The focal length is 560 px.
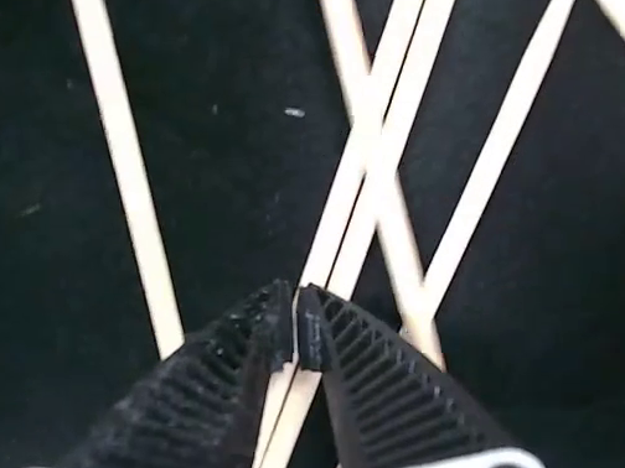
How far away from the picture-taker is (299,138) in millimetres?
124

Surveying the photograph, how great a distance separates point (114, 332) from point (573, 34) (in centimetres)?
12.2

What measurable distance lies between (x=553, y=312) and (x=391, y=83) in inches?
2.53

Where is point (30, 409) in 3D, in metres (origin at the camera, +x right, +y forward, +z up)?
(-0.066, 0.137, -0.041)

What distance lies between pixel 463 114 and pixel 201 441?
84mm

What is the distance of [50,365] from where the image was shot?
0.442 ft

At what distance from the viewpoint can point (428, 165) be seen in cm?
12.4

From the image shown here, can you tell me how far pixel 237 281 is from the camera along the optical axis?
130mm

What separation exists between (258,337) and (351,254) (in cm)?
3.0

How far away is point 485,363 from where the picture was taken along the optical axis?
131 mm

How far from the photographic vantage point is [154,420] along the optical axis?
0.09m

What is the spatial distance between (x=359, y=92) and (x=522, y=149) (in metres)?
0.04

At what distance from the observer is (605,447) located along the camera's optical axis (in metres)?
0.13

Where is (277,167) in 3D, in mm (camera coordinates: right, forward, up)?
(-8, 126, 15)

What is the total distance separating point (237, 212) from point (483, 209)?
0.06 meters

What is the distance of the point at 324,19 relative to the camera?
121 millimetres

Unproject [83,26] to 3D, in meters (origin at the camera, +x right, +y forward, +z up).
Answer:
(-0.049, 0.123, 0.045)

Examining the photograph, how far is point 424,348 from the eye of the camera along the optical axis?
0.13 meters
